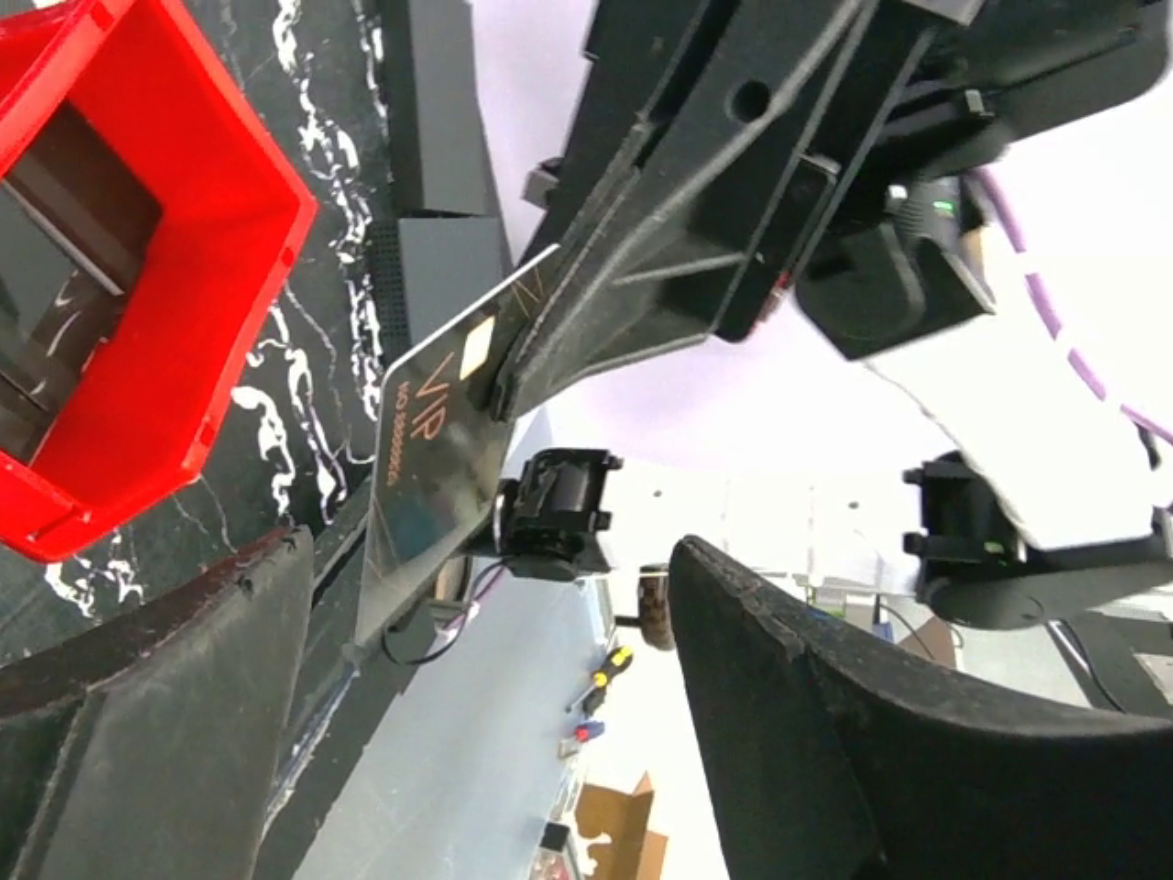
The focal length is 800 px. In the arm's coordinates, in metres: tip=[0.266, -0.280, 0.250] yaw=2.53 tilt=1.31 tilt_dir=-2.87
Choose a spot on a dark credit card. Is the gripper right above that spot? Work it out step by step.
Dark credit card: at (446, 440)
Where the gripper would land: (389, 535)
Offset right in the picture ≈ 0.006 m
Offset up in the picture ≈ 0.019 m
Picture right, in the arm's axes = (cos(yaw), sin(yaw)) = (cos(2.53), sin(2.53)) = (-0.819, 0.574)
Picture up, in the arm's axes = (-sin(yaw), cos(yaw)) = (-0.574, -0.819)
Move = offset right · picture right + offset up · picture up = 0.006 · (-0.819, 0.574) + 0.019 · (-0.574, -0.819) = (-0.016, -0.012) m
Goal = tip + move = (0.266, -0.280) + (-0.016, -0.012) = (0.250, -0.292) m
Length of the move = √((-0.016)² + (-0.012)²) = 0.02000 m
Lined up (within 0.02 m)? 0.02000 ≥ 0.02, so no
